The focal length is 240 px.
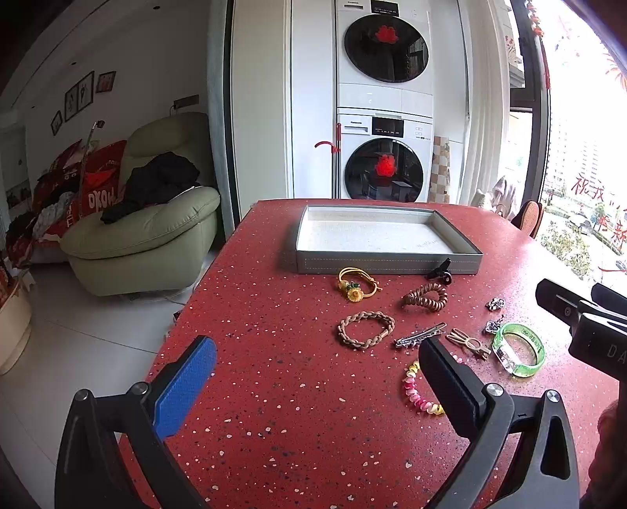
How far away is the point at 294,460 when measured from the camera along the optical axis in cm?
13.2

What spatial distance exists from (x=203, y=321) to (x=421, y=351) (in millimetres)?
241

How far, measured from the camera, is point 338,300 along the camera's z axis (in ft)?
0.948

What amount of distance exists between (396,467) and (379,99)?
149.3 centimetres

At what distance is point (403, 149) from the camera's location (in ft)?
4.085

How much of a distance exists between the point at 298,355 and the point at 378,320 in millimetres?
97

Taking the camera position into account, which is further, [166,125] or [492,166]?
[166,125]

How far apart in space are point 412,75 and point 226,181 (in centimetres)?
121.4

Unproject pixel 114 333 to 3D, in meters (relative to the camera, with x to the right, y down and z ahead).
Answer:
(-1.028, 0.335, 0.881)

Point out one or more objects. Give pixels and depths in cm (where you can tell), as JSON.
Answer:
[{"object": "empty grey tray", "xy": [376, 264], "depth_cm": 32.5}, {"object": "green bangle", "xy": [519, 349]}, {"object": "silver clip", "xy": [417, 336]}, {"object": "beige clip", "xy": [468, 342], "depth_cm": 21.3}, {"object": "pink-and-yellow bead bracelet", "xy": [417, 390]}, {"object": "small black clip", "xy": [440, 271], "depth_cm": 30.7}]

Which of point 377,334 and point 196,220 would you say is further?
point 196,220

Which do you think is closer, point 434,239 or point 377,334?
point 377,334

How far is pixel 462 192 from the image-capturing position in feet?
4.086

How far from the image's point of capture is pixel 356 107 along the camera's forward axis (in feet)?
3.702

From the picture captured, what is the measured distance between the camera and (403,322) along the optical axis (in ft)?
0.827

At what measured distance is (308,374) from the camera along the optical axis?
0.201 m

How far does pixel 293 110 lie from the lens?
117.3 cm

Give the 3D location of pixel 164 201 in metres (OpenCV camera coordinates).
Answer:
(-0.746, -0.329, 0.993)
